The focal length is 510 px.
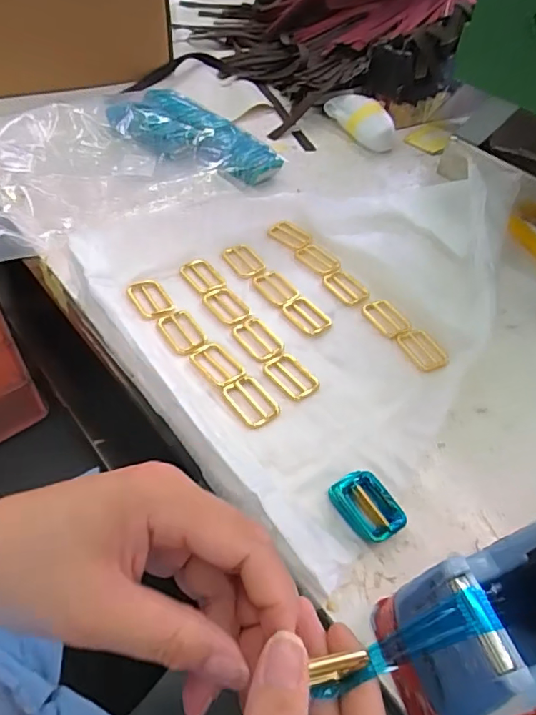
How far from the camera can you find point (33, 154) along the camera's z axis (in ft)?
1.784

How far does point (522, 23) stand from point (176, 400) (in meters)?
0.376

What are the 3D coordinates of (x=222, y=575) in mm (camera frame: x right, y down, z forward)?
(-22, 105, 247)

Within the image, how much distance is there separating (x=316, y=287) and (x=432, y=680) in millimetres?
333

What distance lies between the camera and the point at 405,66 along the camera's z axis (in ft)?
2.188

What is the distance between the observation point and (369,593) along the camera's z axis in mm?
312

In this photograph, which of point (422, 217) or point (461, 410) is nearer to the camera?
point (461, 410)

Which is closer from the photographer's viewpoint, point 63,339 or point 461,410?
point 461,410

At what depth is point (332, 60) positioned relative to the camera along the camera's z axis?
784 mm

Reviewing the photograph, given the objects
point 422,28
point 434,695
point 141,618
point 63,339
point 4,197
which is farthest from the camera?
point 63,339

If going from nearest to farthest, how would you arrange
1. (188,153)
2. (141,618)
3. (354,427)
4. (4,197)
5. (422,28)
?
(141,618)
(354,427)
(4,197)
(188,153)
(422,28)

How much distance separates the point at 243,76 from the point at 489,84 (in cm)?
50.5

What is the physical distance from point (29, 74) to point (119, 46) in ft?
0.644

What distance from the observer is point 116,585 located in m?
0.207

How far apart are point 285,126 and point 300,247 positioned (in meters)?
0.265

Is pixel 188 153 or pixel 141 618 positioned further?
pixel 188 153

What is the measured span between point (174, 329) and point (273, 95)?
1.555ft

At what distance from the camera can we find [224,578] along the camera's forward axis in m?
0.247

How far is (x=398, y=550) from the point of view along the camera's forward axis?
330 millimetres

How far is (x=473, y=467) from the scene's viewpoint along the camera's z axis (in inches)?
14.88

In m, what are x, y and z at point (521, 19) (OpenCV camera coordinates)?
(0.187, -0.249, 0.377)

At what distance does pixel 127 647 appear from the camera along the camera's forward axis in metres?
0.205

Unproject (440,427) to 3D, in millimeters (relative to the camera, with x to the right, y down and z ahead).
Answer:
(133, 54, 393)
